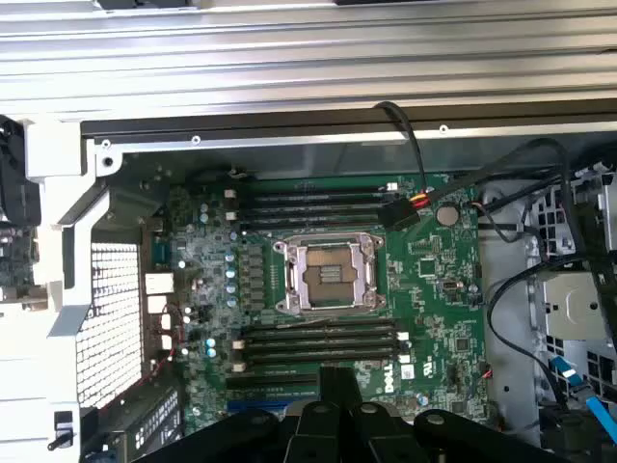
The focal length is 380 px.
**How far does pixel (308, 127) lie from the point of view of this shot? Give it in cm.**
That's 21.0 cm.

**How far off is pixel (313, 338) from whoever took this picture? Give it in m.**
Approximately 0.353 m.

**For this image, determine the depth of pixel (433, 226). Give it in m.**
I'd say 0.360 m.

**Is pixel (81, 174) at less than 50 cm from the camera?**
Yes.

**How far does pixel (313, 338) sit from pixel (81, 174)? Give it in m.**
The distance is about 0.234 m.

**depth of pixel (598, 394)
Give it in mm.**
Estimated at 293 mm.

